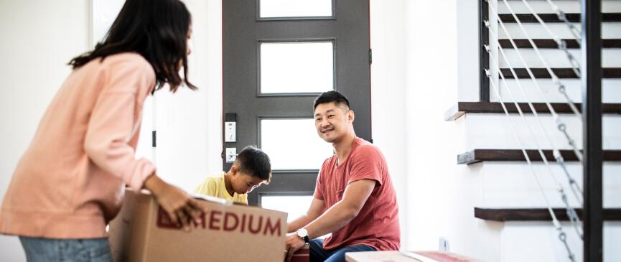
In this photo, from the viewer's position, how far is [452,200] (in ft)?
8.13

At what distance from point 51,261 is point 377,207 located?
1413 millimetres

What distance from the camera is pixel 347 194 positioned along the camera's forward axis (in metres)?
2.29

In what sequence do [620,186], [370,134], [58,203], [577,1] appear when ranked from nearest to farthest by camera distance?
1. [58,203]
2. [620,186]
3. [577,1]
4. [370,134]

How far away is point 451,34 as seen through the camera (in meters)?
2.45

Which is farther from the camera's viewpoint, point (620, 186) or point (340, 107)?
point (340, 107)

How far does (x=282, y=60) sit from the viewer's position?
3621mm

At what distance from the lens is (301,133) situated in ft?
11.7

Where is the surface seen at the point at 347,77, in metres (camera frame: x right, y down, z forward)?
(0.20, -0.29, 3.56)

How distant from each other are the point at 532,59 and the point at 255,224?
1426 millimetres

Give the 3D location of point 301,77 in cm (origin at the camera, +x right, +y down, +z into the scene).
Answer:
(-5, -30, 362)

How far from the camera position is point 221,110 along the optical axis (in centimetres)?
357

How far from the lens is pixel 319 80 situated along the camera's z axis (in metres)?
3.61

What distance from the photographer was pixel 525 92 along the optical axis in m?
2.22

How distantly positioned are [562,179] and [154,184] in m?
1.32

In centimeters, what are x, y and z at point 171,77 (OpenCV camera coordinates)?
(-27, -10, 126)

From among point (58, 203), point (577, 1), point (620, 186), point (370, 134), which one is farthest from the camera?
point (370, 134)

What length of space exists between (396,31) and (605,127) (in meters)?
1.69

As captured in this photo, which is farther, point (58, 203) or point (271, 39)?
point (271, 39)

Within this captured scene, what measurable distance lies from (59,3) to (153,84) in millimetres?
1592

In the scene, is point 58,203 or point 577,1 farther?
point 577,1

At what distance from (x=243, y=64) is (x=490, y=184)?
1954 mm

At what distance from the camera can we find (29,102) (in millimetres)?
2477
